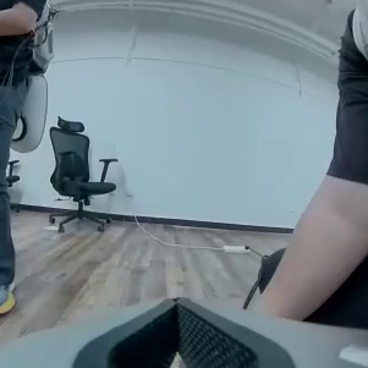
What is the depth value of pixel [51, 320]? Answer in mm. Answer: approx. 447 mm
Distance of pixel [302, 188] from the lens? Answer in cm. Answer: approx. 251.7 cm
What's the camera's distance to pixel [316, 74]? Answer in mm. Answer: approx. 2602 mm
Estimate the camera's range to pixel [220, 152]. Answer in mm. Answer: approx. 2380 mm
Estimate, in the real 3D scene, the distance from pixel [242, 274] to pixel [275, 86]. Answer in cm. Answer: approx. 265.5 cm
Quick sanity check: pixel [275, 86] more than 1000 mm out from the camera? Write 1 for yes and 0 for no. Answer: 1
